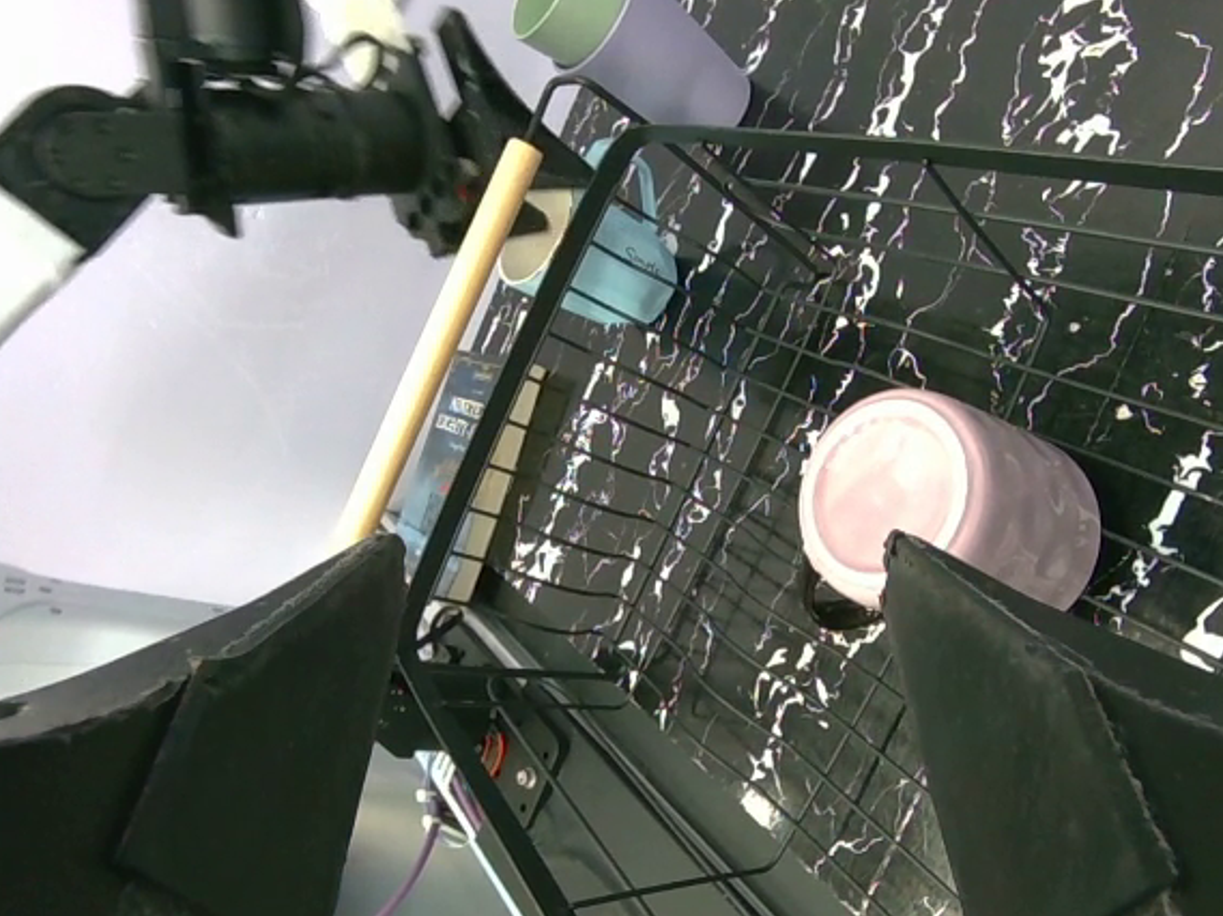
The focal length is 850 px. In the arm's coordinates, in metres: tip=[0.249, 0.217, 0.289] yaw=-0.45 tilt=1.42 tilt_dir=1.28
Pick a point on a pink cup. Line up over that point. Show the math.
Pink cup: pixel (923, 465)
Where the gripper would land: (1167, 718)
Error right in the picture ~ -0.024 m
Error up in the picture ~ 0.078 m
Picture right, in the arm's axes = (cos(yaw), sin(yaw)) = (cos(-0.45), sin(-0.45)) = (0.900, -0.435)
Picture up, in the arm's axes = (-sin(yaw), cos(yaw)) = (0.435, 0.900)
Move = error right * picture right + error up * picture up = -0.024 * (0.900, -0.435) + 0.078 * (0.435, 0.900) = (0.012, 0.081) m
Goal = tip + move = (0.249, 0.217) + (0.012, 0.081) = (0.261, 0.298) m
Length of the move = sqrt(0.012**2 + 0.081**2) = 0.082 m
Lined up before the move (within 0.02 m)? 0.082 >= 0.02, so no
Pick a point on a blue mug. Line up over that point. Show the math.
Blue mug: pixel (626, 274)
Where the gripper would land: (1167, 718)
Error right in the picture ~ -0.233 m
Error up in the picture ~ 0.310 m
Picture right, in the arm's axes = (cos(yaw), sin(yaw)) = (cos(-0.45), sin(-0.45)) = (0.900, -0.435)
Picture up, in the arm's axes = (-sin(yaw), cos(yaw)) = (0.435, 0.900)
Move = error right * picture right + error up * picture up = -0.233 * (0.900, -0.435) + 0.310 * (0.435, 0.900) = (-0.075, 0.380) m
Goal = tip + move = (0.249, 0.217) + (-0.075, 0.380) = (0.174, 0.597) m
Length of the move = sqrt((-0.075)**2 + 0.380**2) = 0.387 m
Lined up before the move (within 0.02 m)? 0.387 >= 0.02, so no
